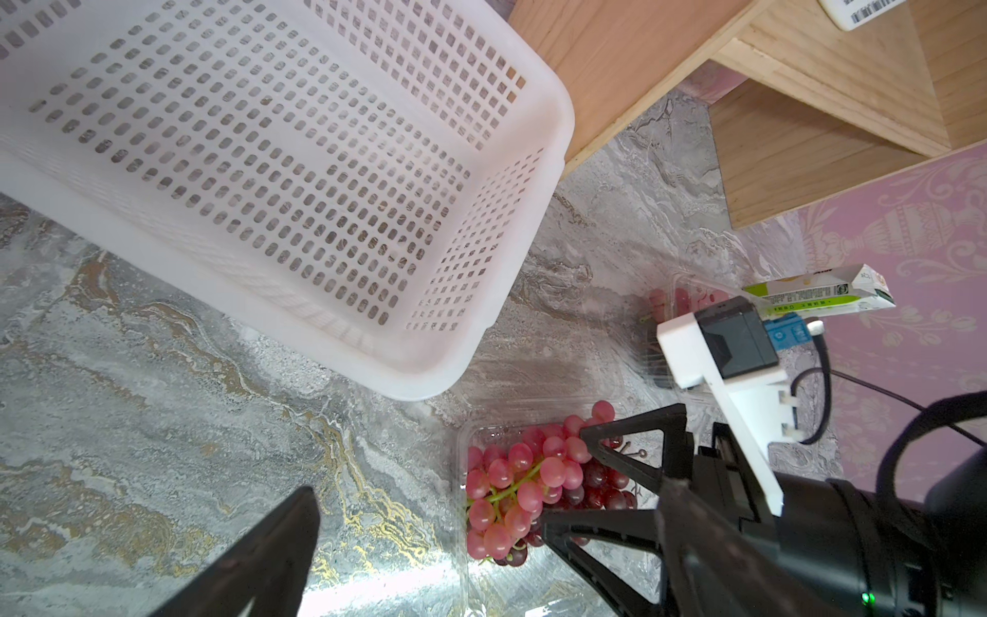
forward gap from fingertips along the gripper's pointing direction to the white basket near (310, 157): 9.5 inches
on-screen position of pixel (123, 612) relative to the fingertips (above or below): below
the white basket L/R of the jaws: left
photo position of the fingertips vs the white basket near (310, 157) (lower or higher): lower
